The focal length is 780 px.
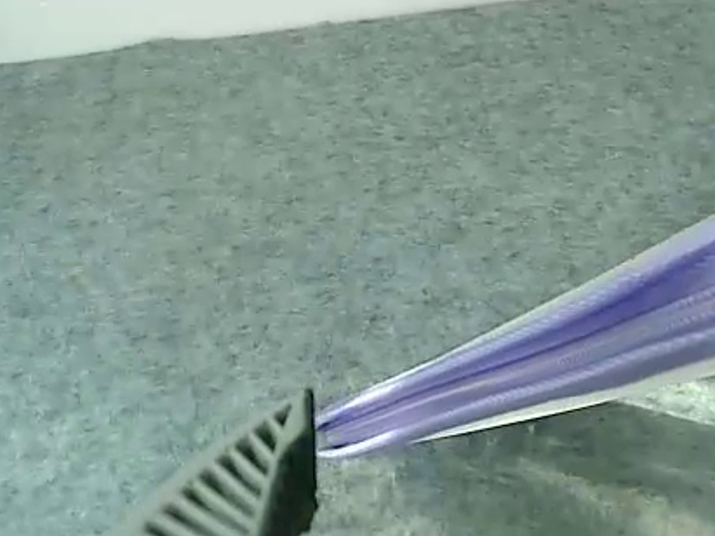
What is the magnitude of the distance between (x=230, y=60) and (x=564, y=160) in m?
0.215

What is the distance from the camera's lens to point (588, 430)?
0.341m

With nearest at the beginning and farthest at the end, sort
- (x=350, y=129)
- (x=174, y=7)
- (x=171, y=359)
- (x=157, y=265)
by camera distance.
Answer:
(x=171, y=359), (x=157, y=265), (x=350, y=129), (x=174, y=7)

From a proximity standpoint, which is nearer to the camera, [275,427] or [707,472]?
[275,427]

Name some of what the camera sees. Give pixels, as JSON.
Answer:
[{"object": "pouch", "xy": [573, 347]}]

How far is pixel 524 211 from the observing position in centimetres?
41.1

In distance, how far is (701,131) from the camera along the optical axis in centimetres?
43.2

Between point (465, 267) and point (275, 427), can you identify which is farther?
point (465, 267)

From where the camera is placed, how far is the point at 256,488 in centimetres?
10.5

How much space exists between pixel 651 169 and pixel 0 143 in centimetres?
36.9

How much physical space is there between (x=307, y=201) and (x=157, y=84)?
0.134m

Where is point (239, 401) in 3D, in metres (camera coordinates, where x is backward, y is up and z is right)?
(-0.363, -0.061, -0.055)

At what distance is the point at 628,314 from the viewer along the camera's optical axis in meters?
0.158

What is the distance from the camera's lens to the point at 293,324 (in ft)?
1.259

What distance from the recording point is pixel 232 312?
390 mm

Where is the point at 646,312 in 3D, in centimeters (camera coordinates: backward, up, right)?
(-15.6, -0.9, 5.8)

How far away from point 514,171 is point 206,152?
174mm

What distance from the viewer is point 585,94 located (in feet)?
1.493
